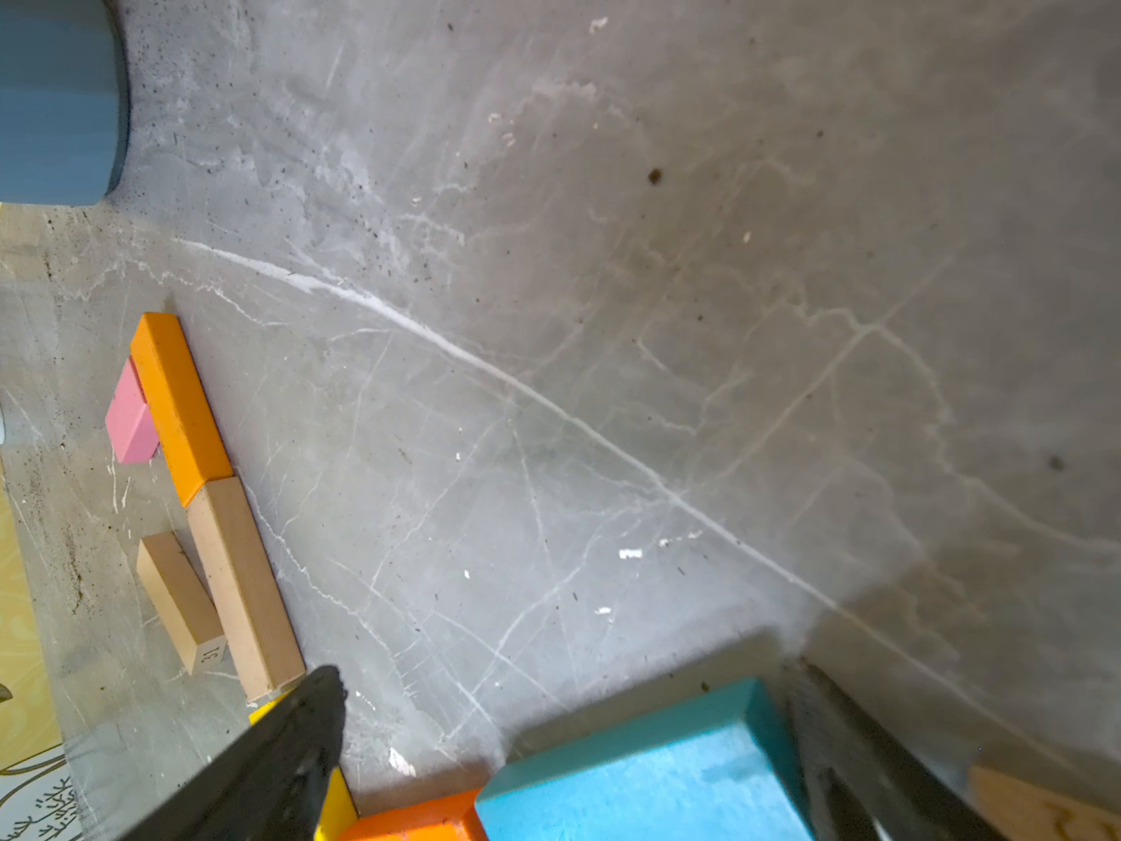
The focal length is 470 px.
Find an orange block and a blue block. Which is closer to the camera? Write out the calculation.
Orange block: pixel (169, 378), depth ≈ 22.6 cm
Blue block: pixel (692, 772), depth ≈ 10.0 cm
Compare the depths: 10.0 < 22.6
Closer to the camera: blue block
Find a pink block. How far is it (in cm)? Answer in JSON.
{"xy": [132, 430], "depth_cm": 25.7}
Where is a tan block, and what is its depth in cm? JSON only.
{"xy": [267, 658], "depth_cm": 20.0}
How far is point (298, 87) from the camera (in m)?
0.17
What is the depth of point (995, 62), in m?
0.07
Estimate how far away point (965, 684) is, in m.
0.09
